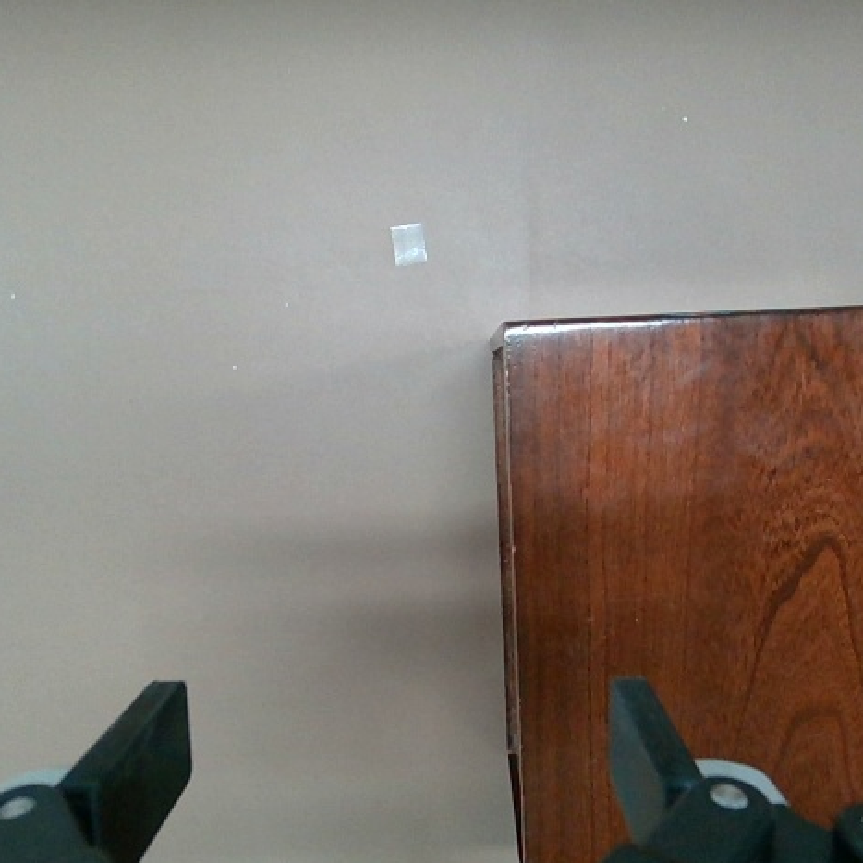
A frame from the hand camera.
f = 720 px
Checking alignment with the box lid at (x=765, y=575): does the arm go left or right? right
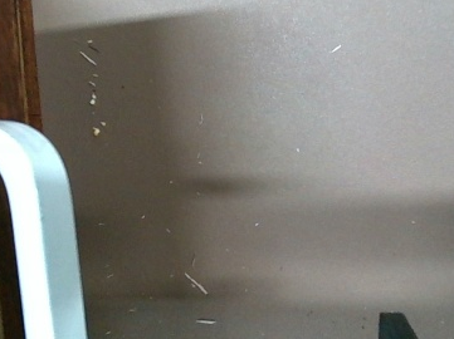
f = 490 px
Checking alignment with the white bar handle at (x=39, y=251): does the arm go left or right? left
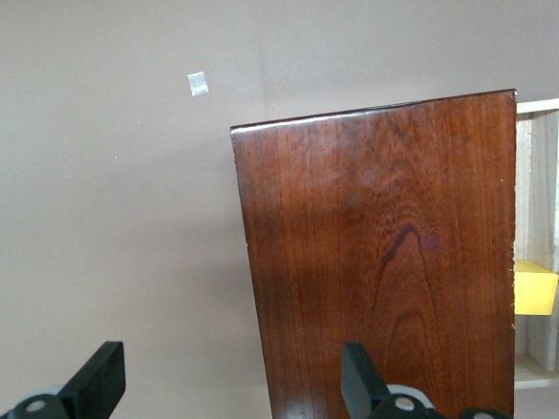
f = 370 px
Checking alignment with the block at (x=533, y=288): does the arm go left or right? right
